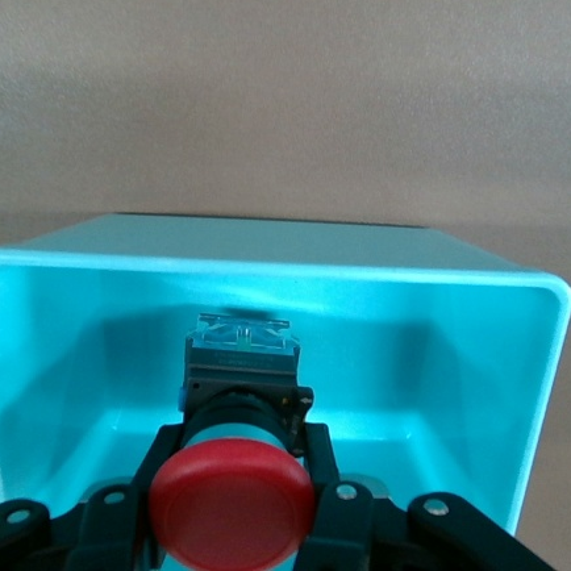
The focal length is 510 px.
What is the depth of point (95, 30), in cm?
16.4
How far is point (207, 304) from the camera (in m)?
0.194
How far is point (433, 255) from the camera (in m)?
0.136
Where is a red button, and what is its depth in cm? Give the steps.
Position in the image: (233, 501)
Endpoints: (149, 504), (313, 504)
Size in the image = 313 - 149 = 164 px
Real size: about 3.6 cm
Depth = focal length * real size / size in the image = 510 * 3.6 / 164 = 11.2 cm
